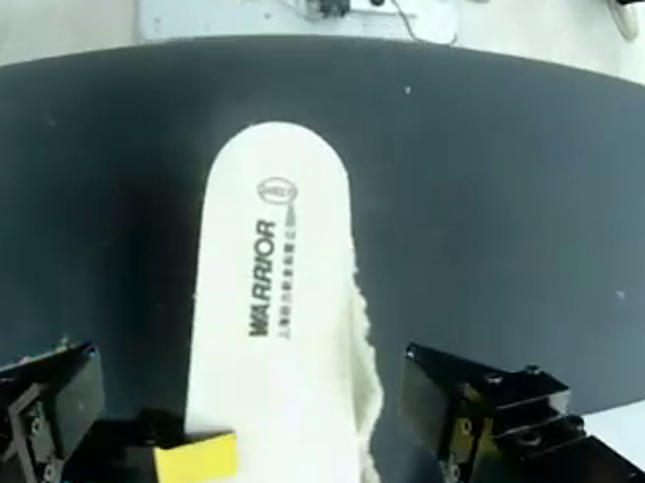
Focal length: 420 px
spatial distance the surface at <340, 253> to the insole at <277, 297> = 3 centimeters.
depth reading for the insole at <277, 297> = 18 centimeters.
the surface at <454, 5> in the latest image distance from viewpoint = 89 centimeters.
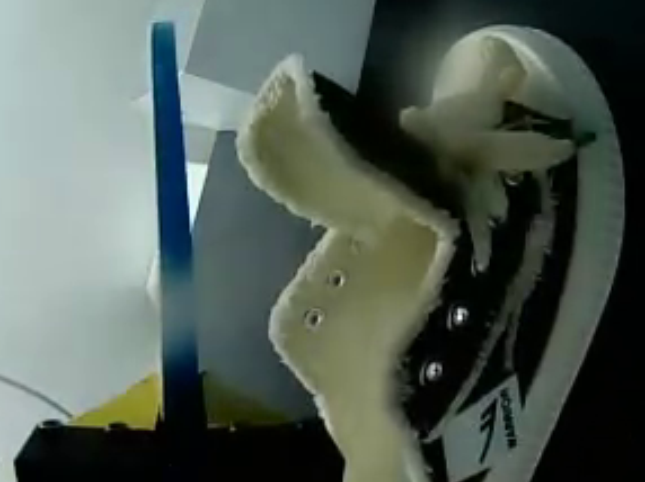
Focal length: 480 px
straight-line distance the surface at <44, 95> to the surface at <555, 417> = 152 centimeters.
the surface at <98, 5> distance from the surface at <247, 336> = 133 centimeters.
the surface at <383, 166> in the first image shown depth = 32 centimeters.
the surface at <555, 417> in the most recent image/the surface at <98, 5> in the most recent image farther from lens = The surface at <98, 5> in the most recent image.
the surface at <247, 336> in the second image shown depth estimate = 46 centimeters.
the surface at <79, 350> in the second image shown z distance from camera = 142 centimeters.
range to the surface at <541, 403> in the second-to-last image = 7 centimeters.
